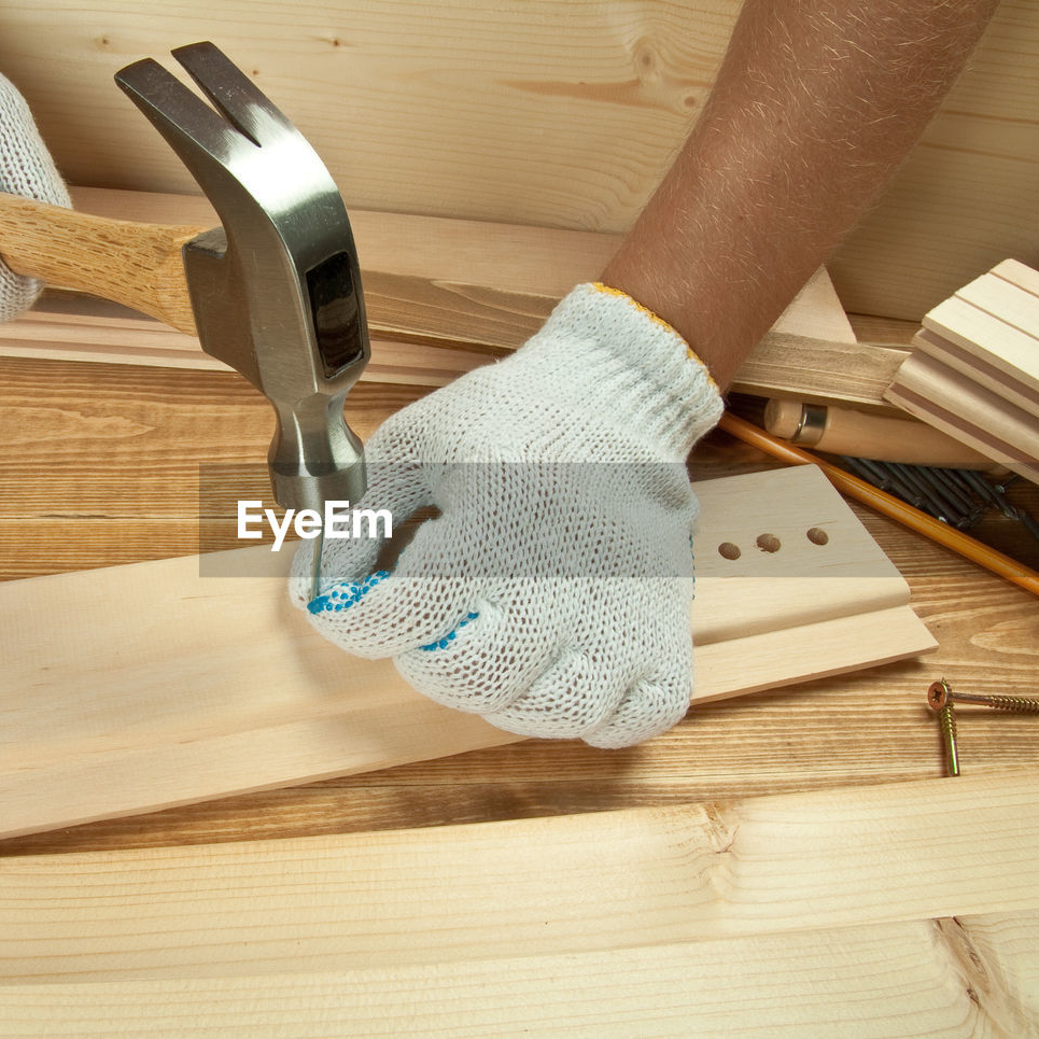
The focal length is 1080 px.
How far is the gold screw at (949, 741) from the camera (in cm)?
36.8
